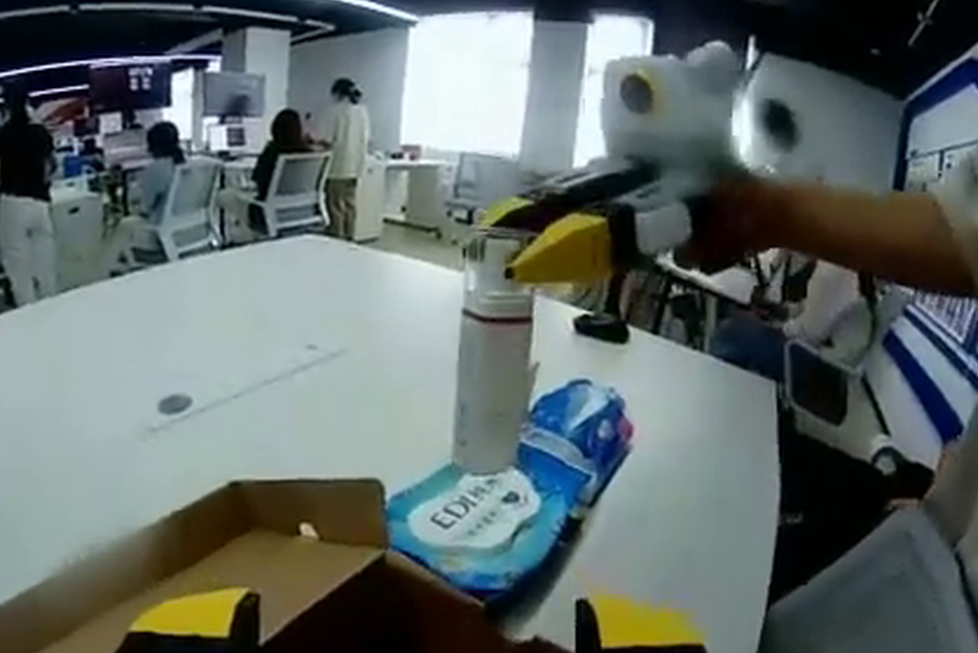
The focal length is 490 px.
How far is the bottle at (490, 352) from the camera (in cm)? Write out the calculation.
Physical size ≈ 3.3 cm
Edge pixels: (460, 351), (530, 355)
Size in the image = √((530 - 460)² + (355 - 351)²) = 70 px
Depth = focal length · physical size / size in the image = 490 · 3.3 / 70 = 23.1 cm
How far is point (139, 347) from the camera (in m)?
0.626
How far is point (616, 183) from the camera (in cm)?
24.9
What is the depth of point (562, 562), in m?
0.358
